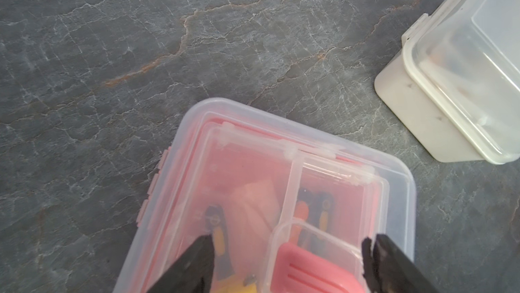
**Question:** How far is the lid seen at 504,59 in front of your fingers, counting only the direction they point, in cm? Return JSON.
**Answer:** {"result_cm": 12.6}

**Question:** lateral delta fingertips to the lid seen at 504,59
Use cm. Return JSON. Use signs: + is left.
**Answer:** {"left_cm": -18.0}

